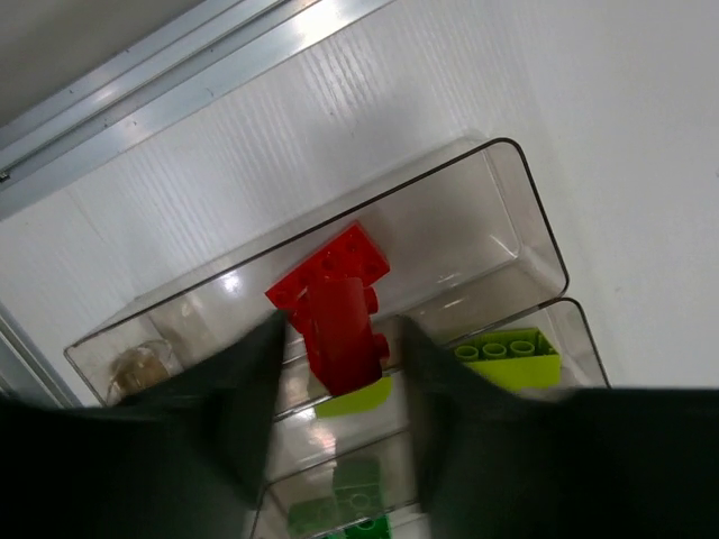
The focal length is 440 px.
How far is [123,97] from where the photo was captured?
0.234 meters

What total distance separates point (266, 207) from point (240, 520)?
17.9 centimetres

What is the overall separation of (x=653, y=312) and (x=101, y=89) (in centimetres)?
34.3

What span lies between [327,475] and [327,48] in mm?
263

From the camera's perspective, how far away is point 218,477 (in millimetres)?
83

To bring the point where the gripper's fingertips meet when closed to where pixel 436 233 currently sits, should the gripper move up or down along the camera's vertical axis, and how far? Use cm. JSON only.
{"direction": "up", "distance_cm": 4.0}

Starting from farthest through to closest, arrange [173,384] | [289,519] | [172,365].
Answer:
[289,519] > [172,365] > [173,384]

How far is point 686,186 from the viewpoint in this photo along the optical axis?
24.4 cm

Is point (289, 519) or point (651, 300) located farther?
point (289, 519)

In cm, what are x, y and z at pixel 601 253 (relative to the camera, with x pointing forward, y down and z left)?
(25.6, -1.2, -14.1)

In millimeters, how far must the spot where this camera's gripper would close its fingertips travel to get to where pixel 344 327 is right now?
2

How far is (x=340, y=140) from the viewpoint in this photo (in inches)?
9.38

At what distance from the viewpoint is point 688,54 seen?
0.223 m

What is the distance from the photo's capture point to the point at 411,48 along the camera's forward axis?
22.4cm

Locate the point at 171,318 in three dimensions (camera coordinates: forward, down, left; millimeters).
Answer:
(271, 28, 116)

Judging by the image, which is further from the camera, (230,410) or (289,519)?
(289,519)

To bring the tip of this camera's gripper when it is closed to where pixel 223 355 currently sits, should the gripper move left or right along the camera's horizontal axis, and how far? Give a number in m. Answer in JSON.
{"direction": "left", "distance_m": 0.025}

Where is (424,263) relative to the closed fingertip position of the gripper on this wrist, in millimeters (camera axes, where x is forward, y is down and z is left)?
(108, -23, -44)

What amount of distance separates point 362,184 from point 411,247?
0.149 ft

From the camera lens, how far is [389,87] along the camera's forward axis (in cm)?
23.0

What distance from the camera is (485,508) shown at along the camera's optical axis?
6.1 centimetres

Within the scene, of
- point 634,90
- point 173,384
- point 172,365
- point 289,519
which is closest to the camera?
point 173,384

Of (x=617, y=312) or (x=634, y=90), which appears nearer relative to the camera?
(x=634, y=90)

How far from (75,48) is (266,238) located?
0.451 ft

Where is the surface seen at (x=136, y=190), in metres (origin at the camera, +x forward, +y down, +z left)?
(0.248, -0.047, 0.126)

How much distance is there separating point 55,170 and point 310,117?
148 mm

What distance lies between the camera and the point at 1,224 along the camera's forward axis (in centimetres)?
25.6
